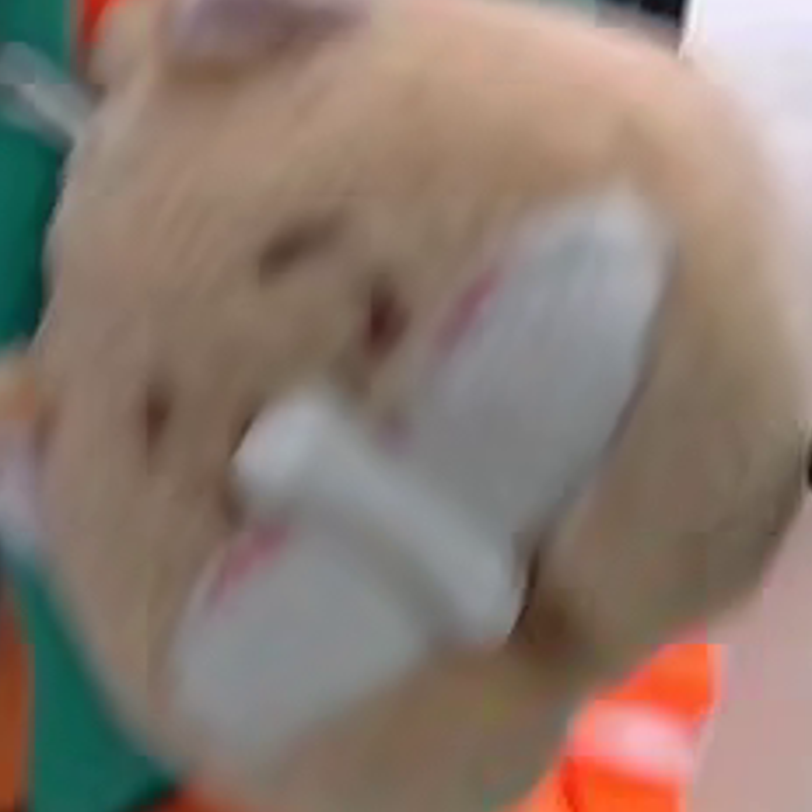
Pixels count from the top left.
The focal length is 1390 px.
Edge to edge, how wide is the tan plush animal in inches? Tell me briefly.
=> 2.5 in
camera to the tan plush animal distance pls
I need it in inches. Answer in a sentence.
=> The tan plush animal sits about 4.0 in away.
